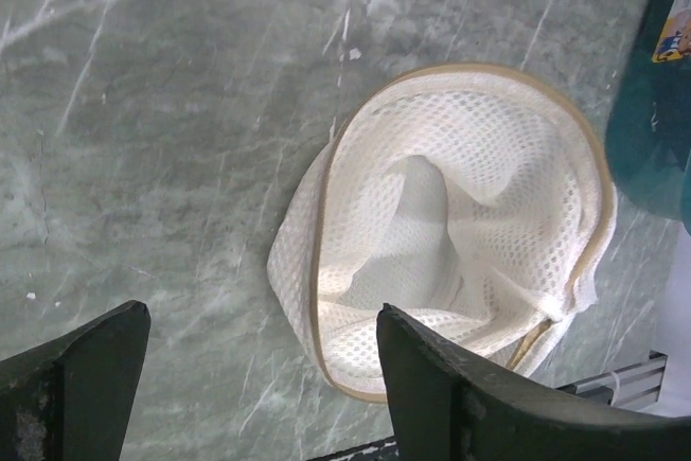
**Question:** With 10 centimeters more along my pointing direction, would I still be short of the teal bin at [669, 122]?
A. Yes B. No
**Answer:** A

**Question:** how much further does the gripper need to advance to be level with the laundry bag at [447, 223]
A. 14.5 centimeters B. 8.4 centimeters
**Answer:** A

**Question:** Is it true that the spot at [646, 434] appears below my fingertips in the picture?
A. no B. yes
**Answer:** B

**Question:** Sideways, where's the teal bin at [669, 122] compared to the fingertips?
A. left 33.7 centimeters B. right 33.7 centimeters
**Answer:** B

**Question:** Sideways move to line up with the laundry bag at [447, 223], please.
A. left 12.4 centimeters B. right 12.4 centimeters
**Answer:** B

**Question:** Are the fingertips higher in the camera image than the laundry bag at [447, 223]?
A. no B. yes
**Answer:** A

